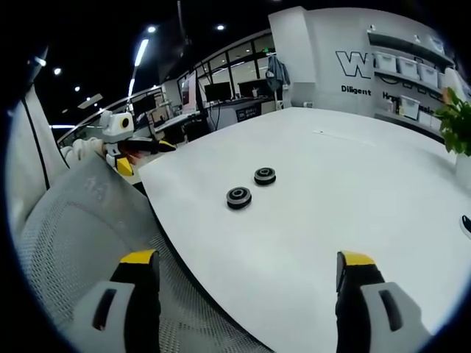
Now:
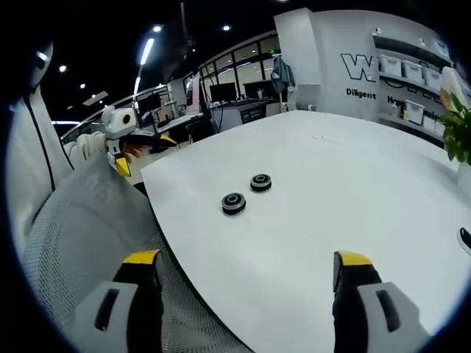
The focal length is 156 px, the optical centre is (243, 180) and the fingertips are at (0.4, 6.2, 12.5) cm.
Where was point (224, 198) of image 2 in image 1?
[229, 192]
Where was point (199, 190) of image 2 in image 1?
[200, 187]
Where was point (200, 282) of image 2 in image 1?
[207, 280]
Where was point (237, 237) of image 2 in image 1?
[244, 232]
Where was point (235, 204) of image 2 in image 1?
[240, 198]
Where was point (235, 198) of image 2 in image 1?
[240, 192]
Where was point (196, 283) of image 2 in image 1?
[203, 282]
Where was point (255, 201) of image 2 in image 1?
[260, 195]
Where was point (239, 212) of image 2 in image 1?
[244, 206]
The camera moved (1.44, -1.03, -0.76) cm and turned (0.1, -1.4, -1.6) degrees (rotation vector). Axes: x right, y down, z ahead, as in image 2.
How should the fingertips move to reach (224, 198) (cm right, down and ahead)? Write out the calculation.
In image 1: (229, 192)
Lens distortion: small
With the camera's turn undone = (229, 192) rotated by (-0.1, 1.4, 1.6) degrees = (233, 192)
Parallax in x = 233 - 224 = 9 px, too small to triangulate
Depth ≈ 27.9 cm
Right of the camera = (x - centre x) × depth / focal length = (224 - 243) × 27.9 / 156 = -3.4 cm
Down from the camera = (y - centre y) × depth / focal length = (198 - 180) × 27.9 / 156 = 3.2 cm
Offset = (right, down, depth) - fingertips = (-3.4, 3.2, 27.9) - (0.4, 6.2, 12.5) = (-3.8, -3.0, 15.4) cm
If I closed now, would that point be between the fingertips? no
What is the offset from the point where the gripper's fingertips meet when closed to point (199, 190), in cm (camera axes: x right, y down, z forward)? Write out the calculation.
In image 1: (200, 187)
Lens distortion: small
With the camera's turn undone = (200, 187) rotated by (-0.1, 1.4, 1.6) degrees = (204, 186)
Parallax in x = 204 - 199 = 5 px, too small to triangulate
Depth ≈ 34.7 cm
Right of the camera ≈ -10.2 cm
Down from the camera ≈ 2.4 cm
Offset = (right, down, depth) - fingertips = (-10.2, 2.4, 34.7) - (0.4, 6.2, 12.5) = (-10.6, -3.8, 22.2) cm
If I closed now, would that point be between the fingertips? no
